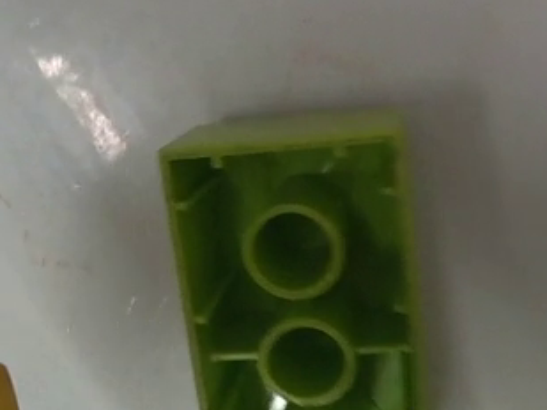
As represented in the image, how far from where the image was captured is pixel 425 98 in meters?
0.10

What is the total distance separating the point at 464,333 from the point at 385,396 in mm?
19

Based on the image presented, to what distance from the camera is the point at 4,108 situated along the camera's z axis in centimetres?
11.8

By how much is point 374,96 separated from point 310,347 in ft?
0.13

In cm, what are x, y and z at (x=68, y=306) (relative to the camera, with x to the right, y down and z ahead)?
(-3.6, 1.8, 12.6)

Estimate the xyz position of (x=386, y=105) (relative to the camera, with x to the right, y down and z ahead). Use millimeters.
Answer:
(18, -16, 107)

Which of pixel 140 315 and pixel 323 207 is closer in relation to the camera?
pixel 323 207

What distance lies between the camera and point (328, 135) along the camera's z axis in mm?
89

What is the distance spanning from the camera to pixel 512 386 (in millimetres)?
117

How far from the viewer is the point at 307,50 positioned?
10.6 centimetres

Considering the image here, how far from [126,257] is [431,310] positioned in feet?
0.17

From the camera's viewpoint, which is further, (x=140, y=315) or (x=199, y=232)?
(x=140, y=315)

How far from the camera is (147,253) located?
0.396 feet

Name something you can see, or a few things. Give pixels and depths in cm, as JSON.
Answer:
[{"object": "light-green lego", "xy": [303, 382], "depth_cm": 9.9}]

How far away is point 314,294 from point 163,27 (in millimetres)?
48

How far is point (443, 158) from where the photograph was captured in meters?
0.11

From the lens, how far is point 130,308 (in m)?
0.12
